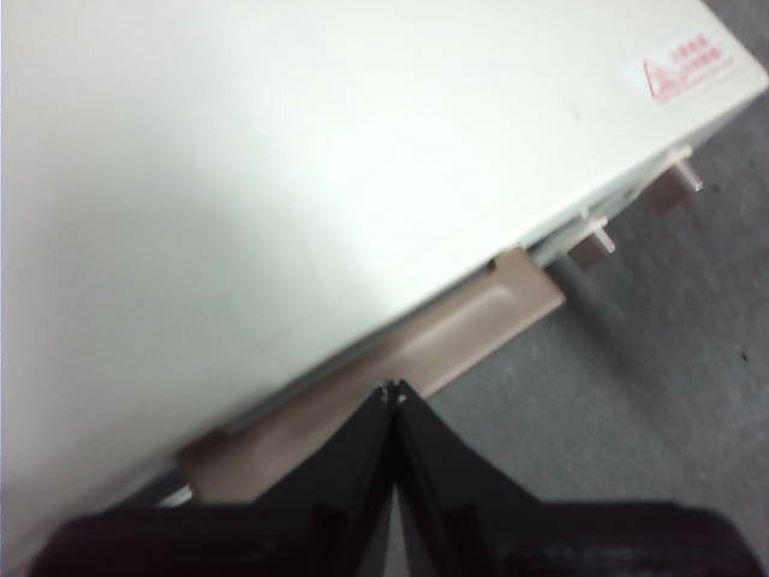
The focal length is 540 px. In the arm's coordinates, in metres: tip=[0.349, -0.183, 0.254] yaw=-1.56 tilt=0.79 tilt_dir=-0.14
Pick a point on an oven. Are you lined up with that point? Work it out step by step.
Oven: at (300, 179)
Spot straight below the gripper: (377, 444)
Gap right in the image ≈ -0.028 m
Gap up in the image ≈ 0.083 m
Image right, in the arm's axes = (cos(yaw), sin(yaw)) = (cos(-1.56), sin(-1.56)) = (0.011, -1.000)
Image up, in the arm's axes = (-sin(yaw), cos(yaw)) = (1.000, 0.011)
Move = gap right * image right + gap up * image up = -0.028 * (0.011, -1.000) + 0.083 * (1.000, 0.011) = (0.083, 0.029) m
New position = tip + move = (0.349, -0.183) + (0.083, 0.029) = (0.432, -0.154) m
Distance to move = sqrt(0.083^2 + 0.029^2) = 0.088 m
Lined up (within 0.02 m)? 0.088 >= 0.02, so no
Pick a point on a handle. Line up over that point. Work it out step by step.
Handle: at (480, 331)
Spot straight below the gripper: (377, 444)
Gap right in the image ≈ 0.035 m
Gap up in the image ≈ 0.039 m
Image right, in the arm's axes = (cos(yaw), sin(yaw)) = (cos(-1.56), sin(-1.56)) = (0.011, -1.000)
Image up, in the arm's axes = (-sin(yaw), cos(yaw)) = (1.000, 0.011)
Move = gap right * image right + gap up * image up = 0.035 * (0.011, -1.000) + 0.039 * (1.000, 0.011) = (0.039, -0.035) m
New position = tip + move = (0.349, -0.183) + (0.039, -0.035) = (0.388, -0.218) m
Distance to move = sqrt(0.039^2 + (-0.035)^2) = 0.052 m
Lined up before moving (within 0.02 m)? 0.052 >= 0.02, so no
